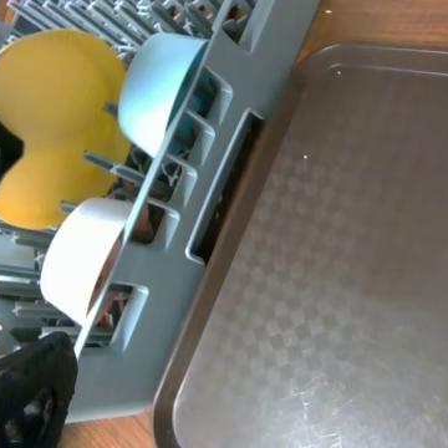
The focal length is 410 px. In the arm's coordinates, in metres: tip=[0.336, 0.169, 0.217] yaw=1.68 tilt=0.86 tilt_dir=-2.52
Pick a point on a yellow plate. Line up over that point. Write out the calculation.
Yellow plate: at (50, 86)
Spot straight below the gripper: (428, 353)
Offset right in the image: about -0.232 m
Offset up in the image: about 0.195 m
Image right, in the arm's axes = (cos(yaw), sin(yaw)) = (cos(1.68), sin(1.68)) = (-0.109, 0.994)
Image up, in the arm's axes = (-sin(yaw), cos(yaw)) = (-0.994, -0.109)
Move = offset right * image right + offset up * image up = -0.232 * (-0.109, 0.994) + 0.195 * (-0.994, -0.109) = (-0.169, -0.252) m
Goal = tip + move = (0.336, 0.169) + (-0.169, -0.252) = (0.167, -0.083) m
Length of the move = sqrt((-0.169)^2 + (-0.252)^2) = 0.303 m
Already lined up (within 0.02 m)? 0.303 >= 0.02, so no
